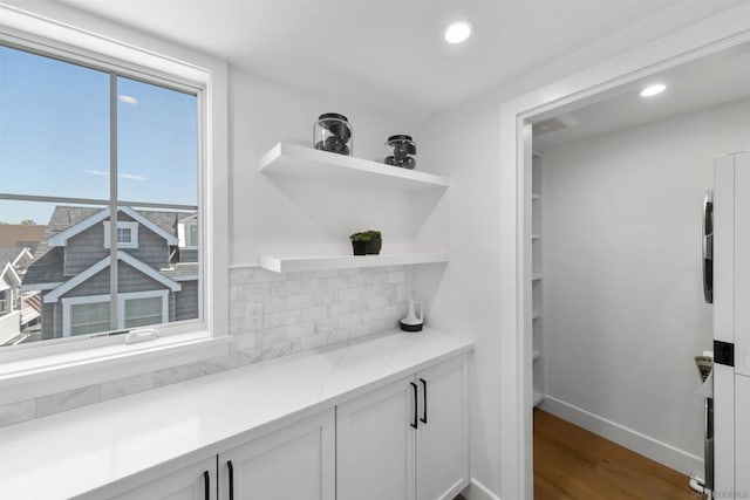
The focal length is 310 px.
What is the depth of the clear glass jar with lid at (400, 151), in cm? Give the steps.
Opposite edges: (400, 134), (400, 167)
Actual size ≈ 20.2 cm
Size in the image = 167 - 134 = 33 px
Depth = focal length × actual size / size in the image = 310 × 20.2 / 33 = 189.8 cm
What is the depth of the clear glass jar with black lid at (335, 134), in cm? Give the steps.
Opposite edges: (332, 112), (332, 152)
Actual size ≈ 20.3 cm
Size in the image = 152 - 112 = 40 px
Depth = focal length × actual size / size in the image = 310 × 20.3 / 40 = 157.3 cm
